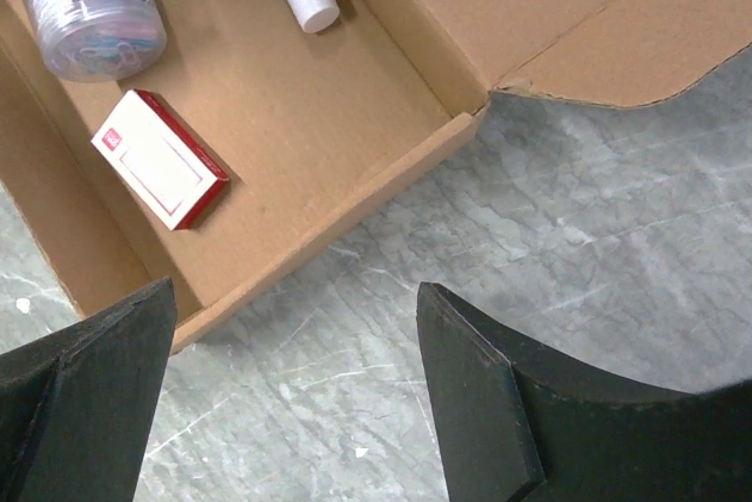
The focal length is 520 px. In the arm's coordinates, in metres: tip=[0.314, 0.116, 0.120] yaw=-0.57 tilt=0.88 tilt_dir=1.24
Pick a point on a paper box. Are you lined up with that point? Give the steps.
Paper box: pixel (329, 113)
Spot straight below the gripper: (364, 263)
Offset right in the image: about -0.018 m
Offset up in the image: about 0.074 m
Image right, in the arm's axes = (cos(yaw), sin(yaw)) = (cos(-0.57), sin(-0.57)) = (0.842, -0.540)
Image up, in the arm's axes = (-sin(yaw), cos(yaw)) = (0.540, 0.842)
Move = offset right * image right + offset up * image up = -0.018 * (0.842, -0.540) + 0.074 * (0.540, 0.842) = (0.025, 0.072) m
Goal = tip + move = (0.314, 0.116) + (0.025, 0.072) = (0.339, 0.188) m
Distance to move = sqrt(0.025^2 + 0.072^2) = 0.076 m
Lined up (within 0.02 m)? 0.076 >= 0.02, so no
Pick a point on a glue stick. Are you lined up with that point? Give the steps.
Glue stick: pixel (318, 6)
Spot straight below the gripper: (364, 263)
Offset right in the image: about -0.017 m
Offset up in the image: about 0.119 m
Image right, in the arm's axes = (cos(yaw), sin(yaw)) = (cos(-0.57), sin(-0.57)) = (0.842, -0.540)
Image up, in the arm's axes = (-sin(yaw), cos(yaw)) = (0.540, 0.842)
Move = offset right * image right + offset up * image up = -0.017 * (0.842, -0.540) + 0.119 * (0.540, 0.842) = (0.050, 0.109) m
Goal = tip + move = (0.314, 0.116) + (0.050, 0.109) = (0.364, 0.225) m
Distance to move = sqrt(0.050^2 + 0.109^2) = 0.120 m
Lined up (within 0.02 m)? 0.120 >= 0.02, so no
